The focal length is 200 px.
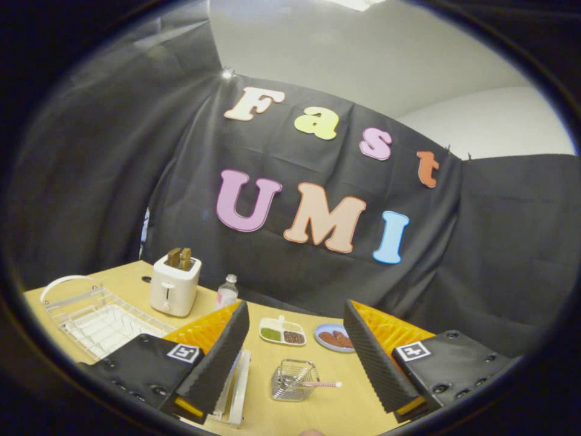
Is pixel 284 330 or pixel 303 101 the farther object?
pixel 303 101

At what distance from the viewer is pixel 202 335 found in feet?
0.28

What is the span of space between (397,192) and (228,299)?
1.04 m

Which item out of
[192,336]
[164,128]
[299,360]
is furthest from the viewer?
[164,128]

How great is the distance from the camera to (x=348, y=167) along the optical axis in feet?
3.33

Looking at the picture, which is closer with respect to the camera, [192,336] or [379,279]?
[192,336]

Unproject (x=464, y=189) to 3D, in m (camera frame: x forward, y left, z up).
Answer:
(0.998, -1.241, 0.254)

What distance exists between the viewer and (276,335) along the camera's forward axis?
0.55m

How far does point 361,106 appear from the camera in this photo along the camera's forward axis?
1.06 meters

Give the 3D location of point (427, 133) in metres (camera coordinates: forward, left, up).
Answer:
(1.619, -1.501, 1.109)

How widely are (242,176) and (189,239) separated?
1.521 ft

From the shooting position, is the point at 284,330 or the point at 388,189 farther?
the point at 388,189

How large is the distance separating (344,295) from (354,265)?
0.623 feet

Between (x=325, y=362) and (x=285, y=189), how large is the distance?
0.86 m

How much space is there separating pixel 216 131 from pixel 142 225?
2.425 ft

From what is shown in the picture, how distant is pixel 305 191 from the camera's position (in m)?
0.98

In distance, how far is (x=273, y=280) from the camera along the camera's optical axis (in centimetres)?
93.2

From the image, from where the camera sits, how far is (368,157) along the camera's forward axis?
101.7 cm

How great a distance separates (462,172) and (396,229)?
87.2 centimetres

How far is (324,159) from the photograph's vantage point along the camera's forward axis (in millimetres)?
1004

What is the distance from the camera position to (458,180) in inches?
40.87

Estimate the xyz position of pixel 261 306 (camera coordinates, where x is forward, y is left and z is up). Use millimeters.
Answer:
(767, 128, -434)

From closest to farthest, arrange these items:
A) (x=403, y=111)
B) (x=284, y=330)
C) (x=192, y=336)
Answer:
(x=192, y=336) → (x=284, y=330) → (x=403, y=111)
